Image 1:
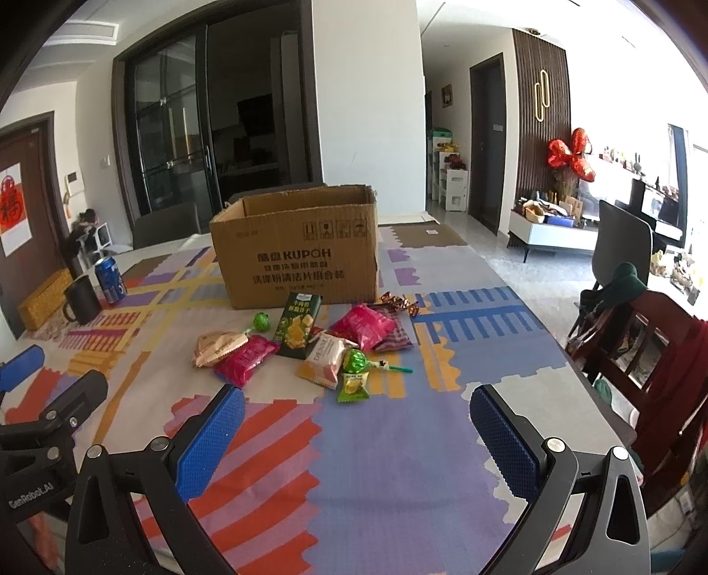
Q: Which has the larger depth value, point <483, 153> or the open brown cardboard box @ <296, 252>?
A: point <483, 153>
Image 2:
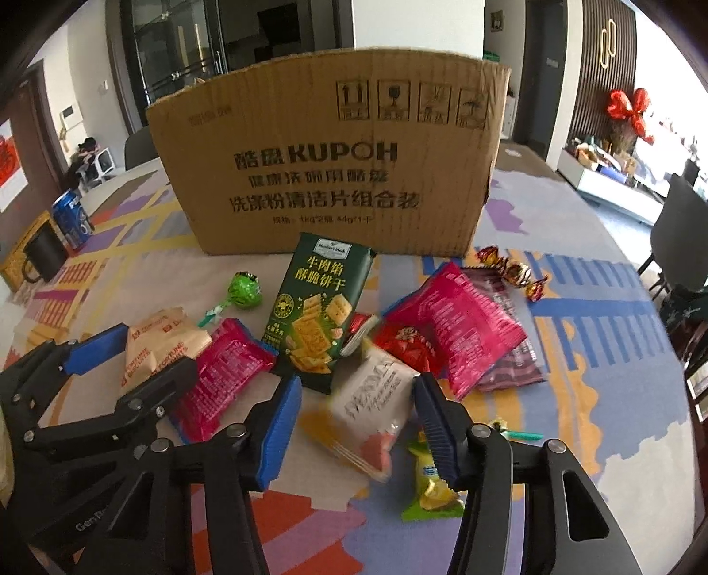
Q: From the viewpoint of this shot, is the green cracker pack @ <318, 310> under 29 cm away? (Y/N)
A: Y
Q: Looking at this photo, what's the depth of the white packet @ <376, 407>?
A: approx. 11.3 cm
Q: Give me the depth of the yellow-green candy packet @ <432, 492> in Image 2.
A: approx. 9.6 cm
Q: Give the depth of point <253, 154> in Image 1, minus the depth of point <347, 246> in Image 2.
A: 293.3 cm
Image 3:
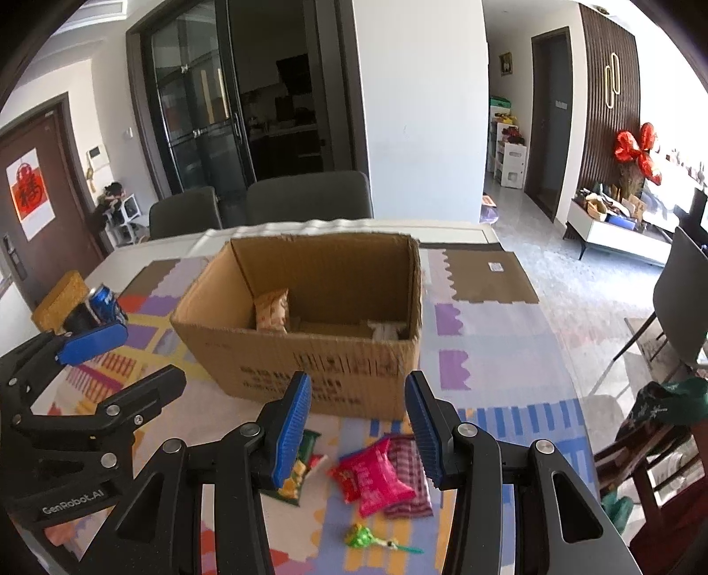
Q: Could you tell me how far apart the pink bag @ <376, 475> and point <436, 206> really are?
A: approx. 136.2 cm
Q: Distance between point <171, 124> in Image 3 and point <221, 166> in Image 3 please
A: approx. 55.4 cm
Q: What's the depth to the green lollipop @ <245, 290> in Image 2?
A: approx. 16.9 cm
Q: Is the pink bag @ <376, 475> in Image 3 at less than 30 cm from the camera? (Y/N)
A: Y
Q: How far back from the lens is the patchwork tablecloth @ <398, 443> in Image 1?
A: approx. 21.9 cm
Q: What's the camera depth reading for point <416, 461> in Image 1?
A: approx. 20.2 cm
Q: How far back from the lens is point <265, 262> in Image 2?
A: approx. 21.0 cm
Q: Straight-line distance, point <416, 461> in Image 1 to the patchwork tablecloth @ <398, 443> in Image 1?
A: approx. 2.5 cm
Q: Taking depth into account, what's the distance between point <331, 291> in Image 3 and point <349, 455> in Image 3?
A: approx. 19.8 cm
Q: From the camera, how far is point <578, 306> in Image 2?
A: approx. 16.8 cm
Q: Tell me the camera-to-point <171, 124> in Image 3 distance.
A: approx. 121.6 cm
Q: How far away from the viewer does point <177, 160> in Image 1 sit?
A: approx. 137.9 cm
